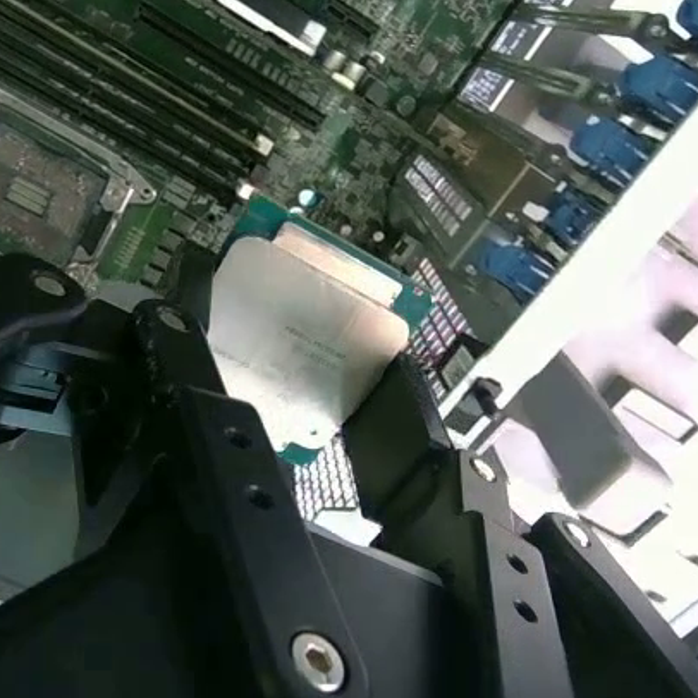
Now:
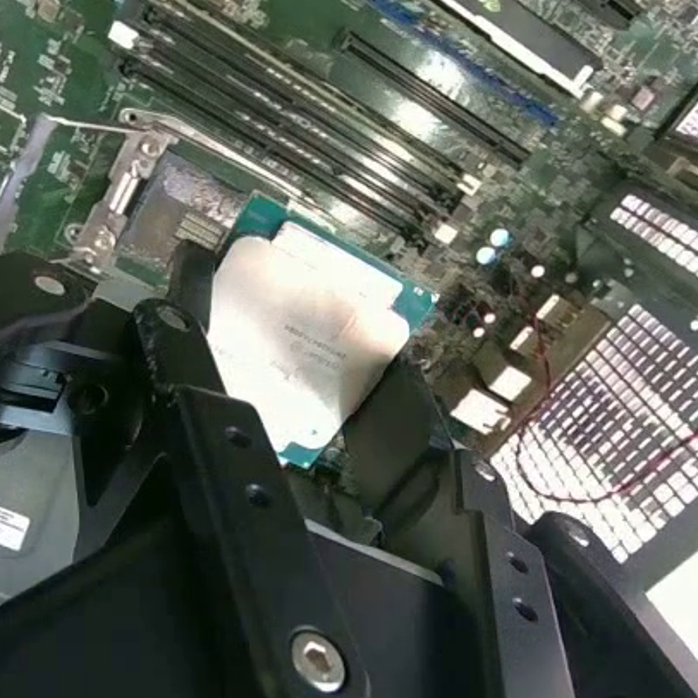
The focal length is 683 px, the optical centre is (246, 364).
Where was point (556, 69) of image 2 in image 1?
[281, 28]
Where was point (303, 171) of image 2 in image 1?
[118, 136]
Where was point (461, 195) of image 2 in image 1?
[261, 156]
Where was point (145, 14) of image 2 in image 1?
out of view
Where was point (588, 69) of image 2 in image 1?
[318, 31]
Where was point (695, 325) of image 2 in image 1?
hidden
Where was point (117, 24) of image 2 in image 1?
out of view
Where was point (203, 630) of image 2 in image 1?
on the gripper
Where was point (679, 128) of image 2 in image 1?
[467, 93]
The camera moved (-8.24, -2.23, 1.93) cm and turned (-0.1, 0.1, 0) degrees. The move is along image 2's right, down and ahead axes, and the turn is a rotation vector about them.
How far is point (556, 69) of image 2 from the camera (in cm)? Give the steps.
Same point in image 1: (281, 28)
Lens distortion: small
Corrected for the turn = (281, 28) rotated by (0.1, -0.1, 0) degrees = (280, 27)
Parallax in x = 280 − 556 = -276 px
Pixels from centre = 280 − 246 = 34 px
Depth = (focal length × move right − pixels from centre × move ahead) / parallax = (683 × (-8.24) − 34 × 1.93) / (-276) = (-5627.92 − 65.62) / (-276) = -5693.54 / (-276) = 20.6 cm
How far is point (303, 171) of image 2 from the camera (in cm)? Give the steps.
Same point in image 1: (118, 136)
Lens distortion: small
Corrected for the turn = (118, 136) rotated by (0.1, -0.1, 0) degrees = (117, 135)
Parallax in x = 117 − 303 = -186 px
Pixels from centre = 117 − 246 = -129 px
Depth = (focal length × move right − pixels from centre × move ahead) / parallax = (683 × (-8.24) − (-129) × 1.93) / (-186) = (-5627.92 − (-248.97)) / (-186) = -5378.95 / (-186) = 28.9 cm
